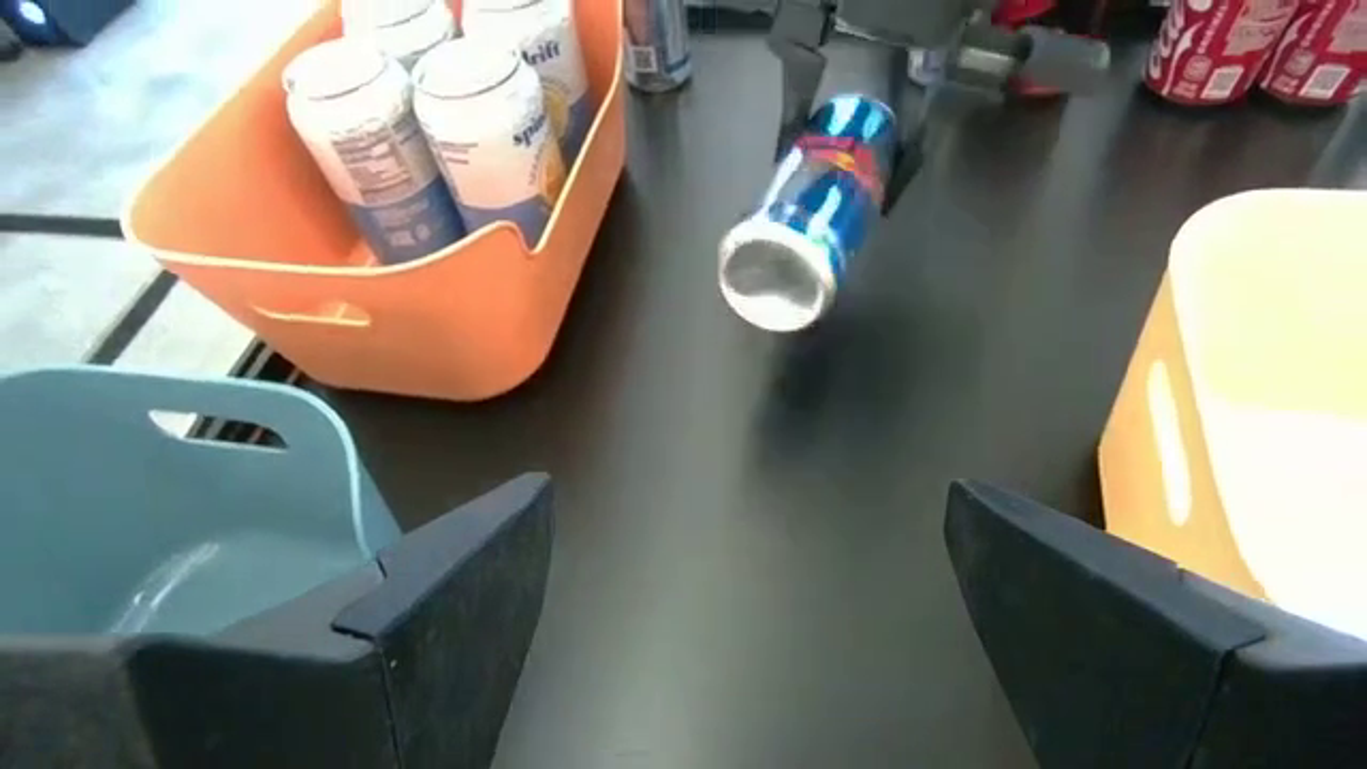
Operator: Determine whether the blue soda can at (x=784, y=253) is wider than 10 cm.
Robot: no
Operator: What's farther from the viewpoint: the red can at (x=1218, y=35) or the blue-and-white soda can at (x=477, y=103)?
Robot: the red can
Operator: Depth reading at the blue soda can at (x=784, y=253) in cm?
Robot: 29.5 cm
